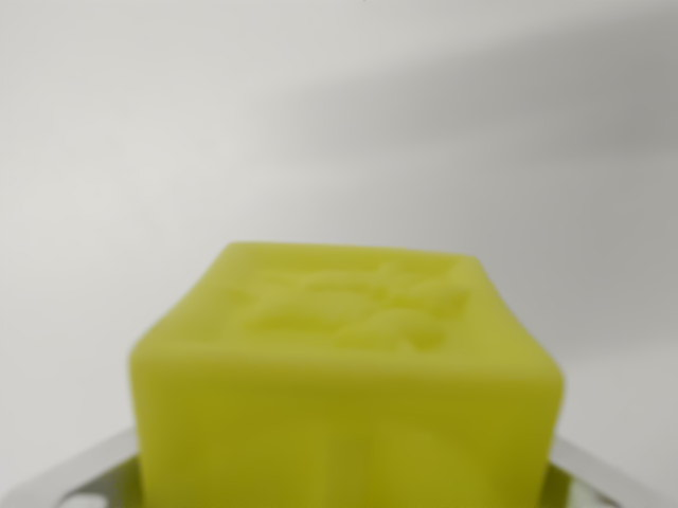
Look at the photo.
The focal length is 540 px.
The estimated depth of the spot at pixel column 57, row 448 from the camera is 15.8 inches.
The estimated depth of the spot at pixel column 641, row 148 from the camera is 13.3 inches.
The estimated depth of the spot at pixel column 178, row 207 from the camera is 13.8 inches.
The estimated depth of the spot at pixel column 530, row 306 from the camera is 14.5 inches.
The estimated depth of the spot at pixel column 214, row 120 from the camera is 13.2 inches.
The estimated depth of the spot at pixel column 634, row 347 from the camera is 14.8 inches.
